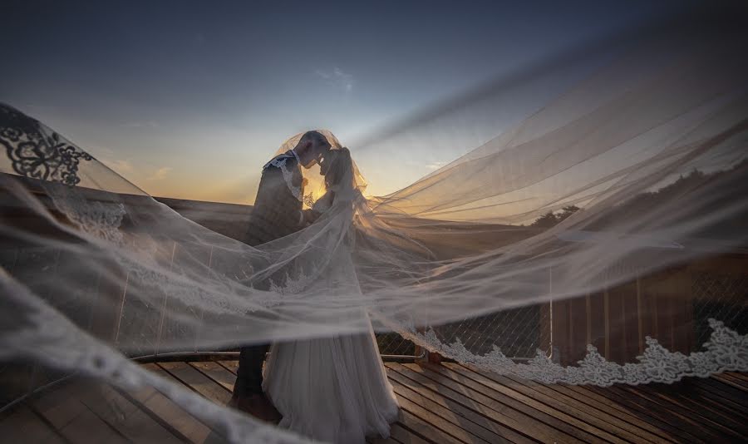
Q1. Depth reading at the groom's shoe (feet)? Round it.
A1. 7 feet

